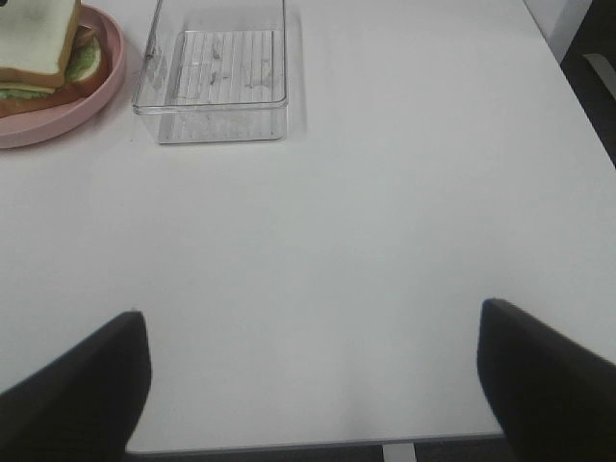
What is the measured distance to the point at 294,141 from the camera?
44.3 cm

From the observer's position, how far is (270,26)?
545mm

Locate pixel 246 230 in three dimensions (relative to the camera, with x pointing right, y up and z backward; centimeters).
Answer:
(-5.0, -1.4, -38.9)

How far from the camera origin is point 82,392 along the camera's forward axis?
0.287 ft

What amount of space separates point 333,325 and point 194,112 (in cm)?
20.8

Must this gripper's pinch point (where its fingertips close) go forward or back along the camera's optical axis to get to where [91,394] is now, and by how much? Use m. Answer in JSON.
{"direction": "back", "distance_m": 0.029}

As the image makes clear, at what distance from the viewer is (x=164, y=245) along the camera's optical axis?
0.383 m

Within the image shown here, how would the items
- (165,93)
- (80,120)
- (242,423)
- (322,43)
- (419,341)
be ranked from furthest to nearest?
1. (322,43)
2. (165,93)
3. (80,120)
4. (419,341)
5. (242,423)

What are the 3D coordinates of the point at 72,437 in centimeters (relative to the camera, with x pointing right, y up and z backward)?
(-4.0, -3.9, -8.4)

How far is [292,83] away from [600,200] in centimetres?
29.7

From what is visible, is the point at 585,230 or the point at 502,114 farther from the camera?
the point at 502,114

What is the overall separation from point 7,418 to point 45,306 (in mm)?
321

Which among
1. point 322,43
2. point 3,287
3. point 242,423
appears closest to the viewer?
point 242,423

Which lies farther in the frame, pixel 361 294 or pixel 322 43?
pixel 322 43

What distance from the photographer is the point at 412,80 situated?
1.597 feet

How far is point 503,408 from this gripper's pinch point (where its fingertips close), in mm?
47

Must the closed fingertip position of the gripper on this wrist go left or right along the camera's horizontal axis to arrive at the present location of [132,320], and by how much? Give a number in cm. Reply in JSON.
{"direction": "left", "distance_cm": 4.0}

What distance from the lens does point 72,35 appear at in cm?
48.0

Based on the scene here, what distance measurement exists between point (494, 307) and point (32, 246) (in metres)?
0.379

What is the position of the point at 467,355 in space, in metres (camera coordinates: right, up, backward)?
(0.108, -0.096, -0.328)

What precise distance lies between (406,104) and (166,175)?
235 mm

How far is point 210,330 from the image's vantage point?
0.343 m

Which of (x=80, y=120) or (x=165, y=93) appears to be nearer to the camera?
(x=80, y=120)

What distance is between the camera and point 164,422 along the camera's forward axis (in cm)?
30.9

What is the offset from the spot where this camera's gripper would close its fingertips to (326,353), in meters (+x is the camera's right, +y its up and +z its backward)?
(0.013, -0.065, -0.210)

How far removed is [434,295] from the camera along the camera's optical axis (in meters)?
0.353

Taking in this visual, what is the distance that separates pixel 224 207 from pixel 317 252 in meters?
0.089
